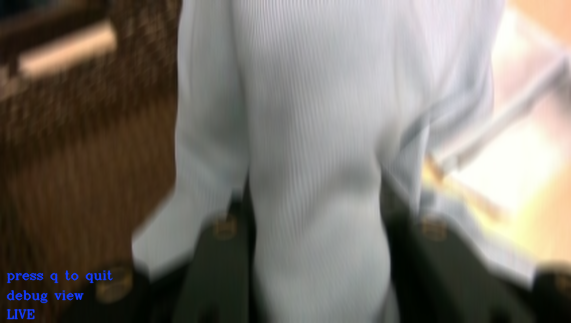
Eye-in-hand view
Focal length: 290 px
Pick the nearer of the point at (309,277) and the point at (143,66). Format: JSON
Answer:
{"estimate": "point at (309,277)"}
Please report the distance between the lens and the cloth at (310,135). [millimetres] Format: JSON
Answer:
{"estimate_mm": 69}
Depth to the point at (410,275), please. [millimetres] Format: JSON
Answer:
{"estimate_mm": 68}
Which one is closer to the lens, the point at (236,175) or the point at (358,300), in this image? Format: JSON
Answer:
{"estimate": "point at (358,300)"}
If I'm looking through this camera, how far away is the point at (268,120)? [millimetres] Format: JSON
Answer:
{"estimate_mm": 73}
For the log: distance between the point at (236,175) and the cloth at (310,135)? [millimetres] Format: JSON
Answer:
{"estimate_mm": 64}
